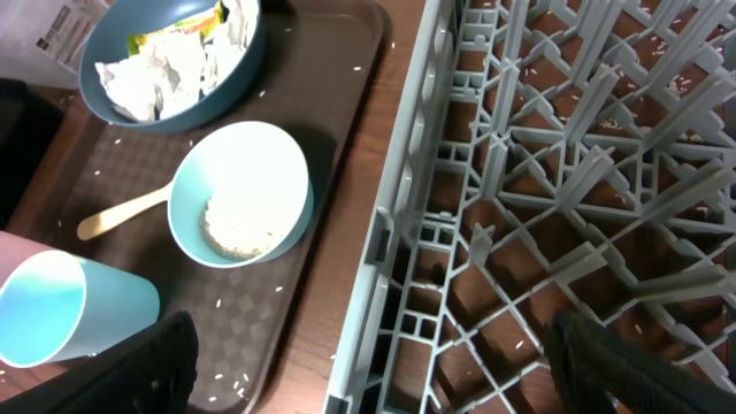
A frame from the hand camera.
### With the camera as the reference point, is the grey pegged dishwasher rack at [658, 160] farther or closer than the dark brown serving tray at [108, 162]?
closer

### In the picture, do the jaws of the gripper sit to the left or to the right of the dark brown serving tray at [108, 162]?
right

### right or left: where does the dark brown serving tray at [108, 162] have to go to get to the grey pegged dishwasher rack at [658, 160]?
right

